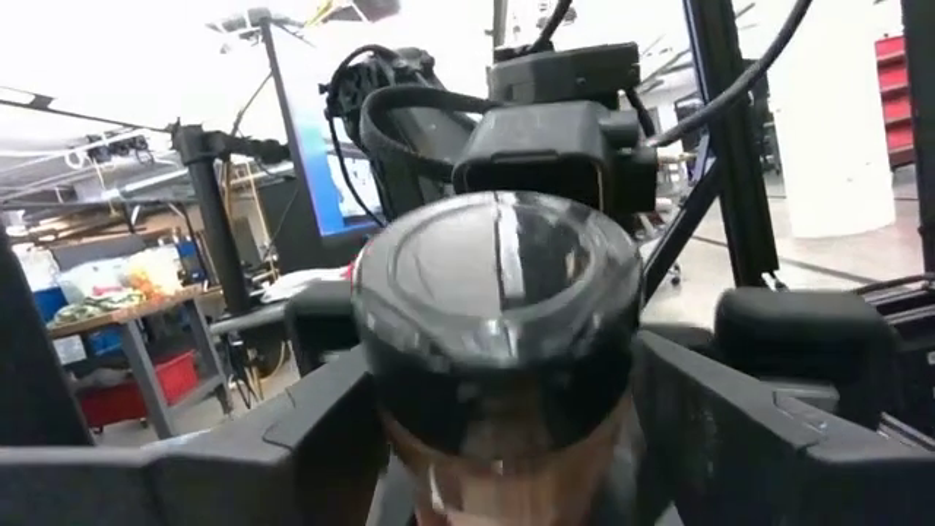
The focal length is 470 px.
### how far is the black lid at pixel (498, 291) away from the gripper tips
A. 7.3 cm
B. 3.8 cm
B

